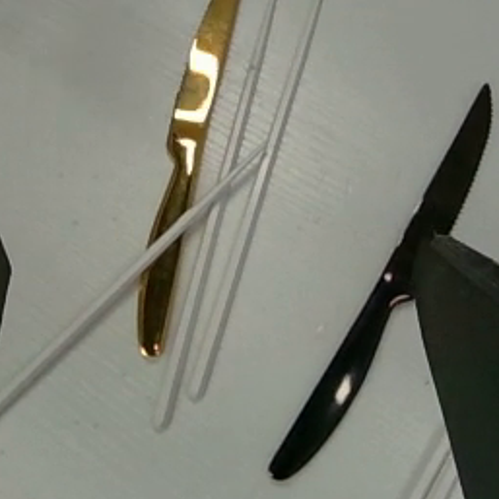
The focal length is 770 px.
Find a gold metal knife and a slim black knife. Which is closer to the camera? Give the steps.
Gold metal knife: pixel (208, 51), depth ≈ 40.2 cm
Slim black knife: pixel (433, 220), depth ≈ 36.5 cm
Depths: 36.5 < 40.2
Answer: slim black knife
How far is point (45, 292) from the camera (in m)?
0.368
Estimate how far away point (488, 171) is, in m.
0.374
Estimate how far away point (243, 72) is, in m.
0.399
